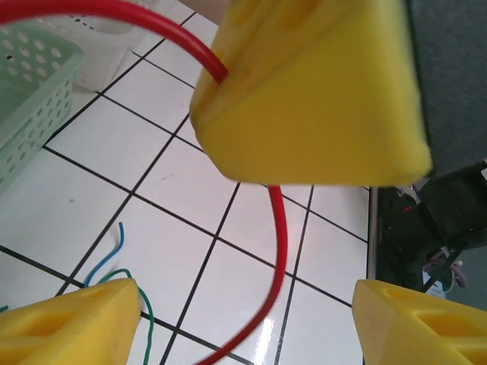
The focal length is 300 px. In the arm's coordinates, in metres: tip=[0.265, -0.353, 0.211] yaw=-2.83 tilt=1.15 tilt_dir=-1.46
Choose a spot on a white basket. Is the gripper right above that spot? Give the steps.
White basket: pixel (105, 39)
Where the gripper would land: (246, 293)
Offset right in the picture ≈ -0.097 m
Offset up in the picture ≈ 0.233 m
Picture right, in the arm's axes = (cos(yaw), sin(yaw)) = (cos(-2.83), sin(-2.83)) = (-0.952, -0.307)
Picture up, in the arm's axes = (-sin(yaw), cos(yaw)) = (0.307, -0.952)
Move = offset right × picture right + offset up × picture up = -0.097 × (-0.952, -0.307) + 0.233 × (0.307, -0.952) = (0.164, -0.192) m
Goal = tip + move = (0.265, -0.353) + (0.164, -0.192) = (0.429, -0.545) m
Length of the move = √(0.164² + (-0.192)²) = 0.253 m
Lined up (within 0.02 m)? 0.253 ≥ 0.02, so no
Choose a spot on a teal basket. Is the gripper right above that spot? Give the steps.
Teal basket: pixel (39, 62)
Where the gripper would land: (246, 293)
Offset right in the picture ≈ -0.156 m
Offset up in the picture ≈ 0.239 m
Picture right, in the arm's axes = (cos(yaw), sin(yaw)) = (cos(-2.83), sin(-2.83)) = (-0.952, -0.307)
Picture up, in the arm's axes = (-sin(yaw), cos(yaw)) = (0.307, -0.952)
Move = offset right × picture right + offset up × picture up = -0.156 × (-0.952, -0.307) + 0.239 × (0.307, -0.952) = (0.222, -0.180) m
Goal = tip + move = (0.265, -0.353) + (0.222, -0.180) = (0.487, -0.533) m
Length of the move = √(0.222² + (-0.180)²) = 0.286 m
Lined up (within 0.02 m)? 0.286 ≥ 0.02, so no
